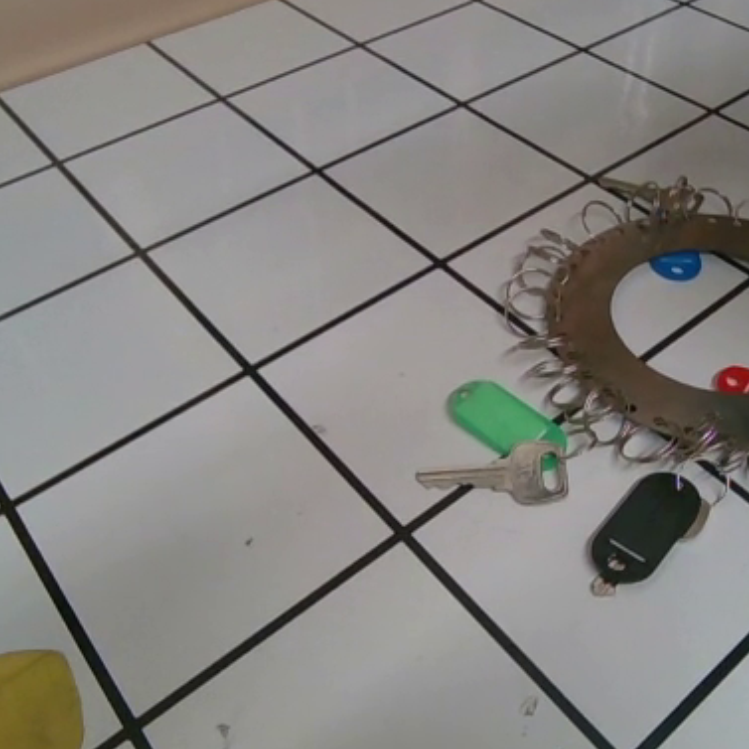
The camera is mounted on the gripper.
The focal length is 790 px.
If the green key located at column 501, row 410 were nudged slightly rightward in the image, would it get farther sideways from the black key located at column 640, row 529?
Answer: No.
Which side of the frame, right or left, would you cut away to lose the black key located at column 640, row 529 while keeping the green key located at column 501, row 410?
Answer: Right.
Trimming the picture strip by strip from its top, does the black key located at column 640, row 529 survive longer than the green key located at column 501, row 410?
Answer: Yes.
For a loop over y counting down from height-1 in top-left-origin pixel coordinates, which is reached first, the black key located at column 640, row 529 or the green key located at column 501, row 410?
Answer: The black key.
